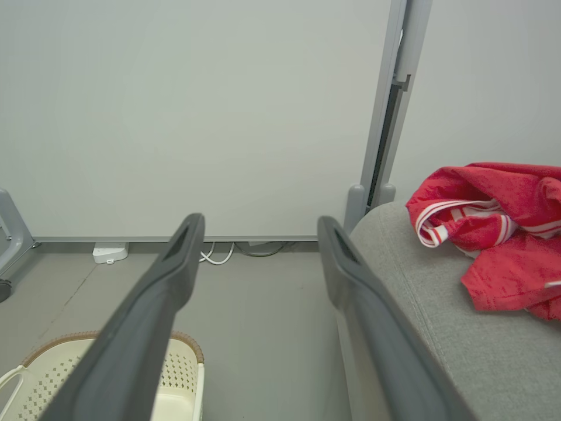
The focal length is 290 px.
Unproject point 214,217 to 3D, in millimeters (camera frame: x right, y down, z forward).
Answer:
(-178, 20, 759)

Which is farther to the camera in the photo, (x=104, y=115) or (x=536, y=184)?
(x=104, y=115)

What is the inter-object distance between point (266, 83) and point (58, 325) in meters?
0.726

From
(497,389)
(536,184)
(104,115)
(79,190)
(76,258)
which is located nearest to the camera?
(497,389)

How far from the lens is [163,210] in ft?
2.430

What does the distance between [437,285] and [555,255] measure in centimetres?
10.2

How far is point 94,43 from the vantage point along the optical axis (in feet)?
1.728

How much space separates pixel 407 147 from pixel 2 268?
1.060 meters

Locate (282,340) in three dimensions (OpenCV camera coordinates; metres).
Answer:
(0.003, 0.284, 0.623)

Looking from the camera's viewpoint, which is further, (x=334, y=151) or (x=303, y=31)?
(x=334, y=151)

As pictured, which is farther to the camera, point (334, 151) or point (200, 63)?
point (334, 151)

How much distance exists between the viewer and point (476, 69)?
585mm

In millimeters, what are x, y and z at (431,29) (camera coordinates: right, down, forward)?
(287, -345, 544)

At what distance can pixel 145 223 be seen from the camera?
76.1cm

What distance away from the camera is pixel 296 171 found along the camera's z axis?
697 mm

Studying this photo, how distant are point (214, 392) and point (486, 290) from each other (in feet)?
1.609

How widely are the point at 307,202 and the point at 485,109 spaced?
0.442m

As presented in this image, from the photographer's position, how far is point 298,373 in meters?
0.562

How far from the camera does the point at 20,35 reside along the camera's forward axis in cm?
50.9

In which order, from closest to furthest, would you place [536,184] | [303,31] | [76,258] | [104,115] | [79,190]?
[536,184] < [303,31] < [104,115] < [79,190] < [76,258]

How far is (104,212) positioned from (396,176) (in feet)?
2.506

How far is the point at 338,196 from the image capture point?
739mm

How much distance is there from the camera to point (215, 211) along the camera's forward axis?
749 millimetres
